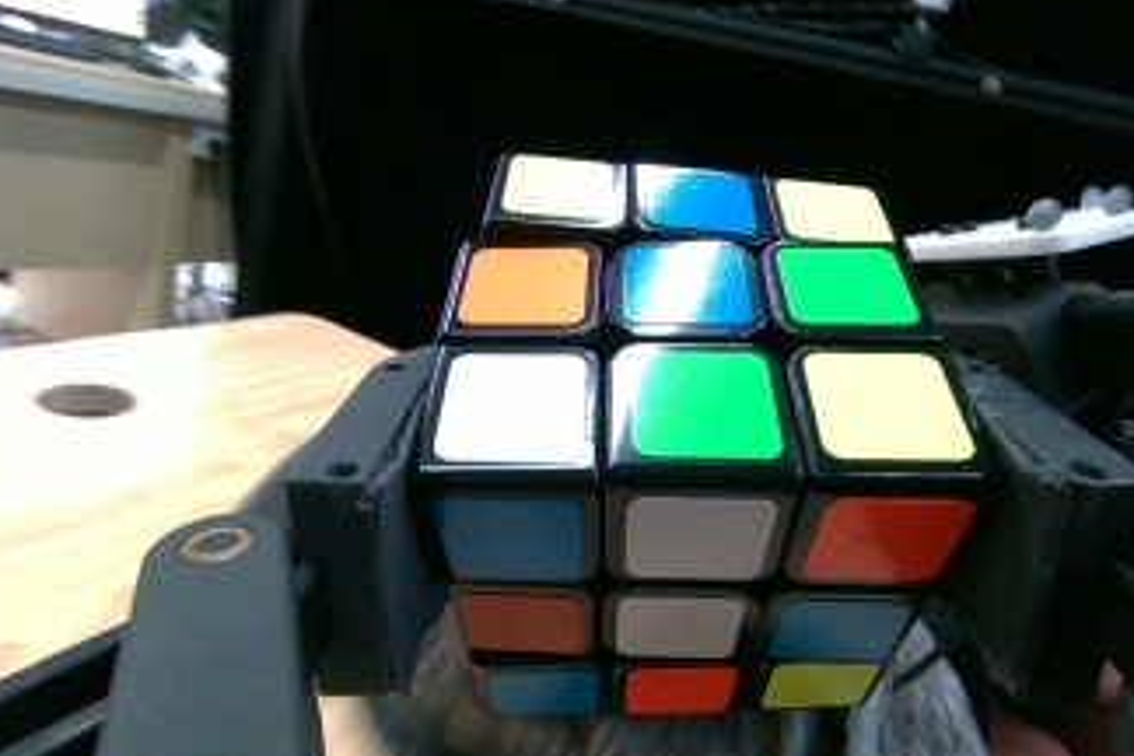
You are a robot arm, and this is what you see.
[request] I'm about to grab the multicoloured plastic puzzle cube. How wide is it? (in centimetres) Just the number.
[reply] 5.8
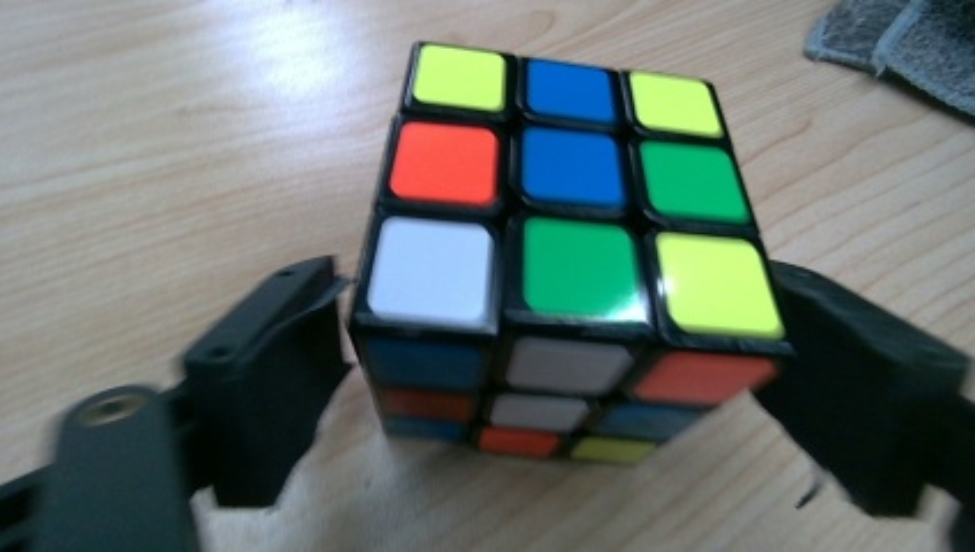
[request] I'm about to grab the small colour-tiled puzzle cube. How wide is it? (in centimetres) Just the number.
[reply] 5.1
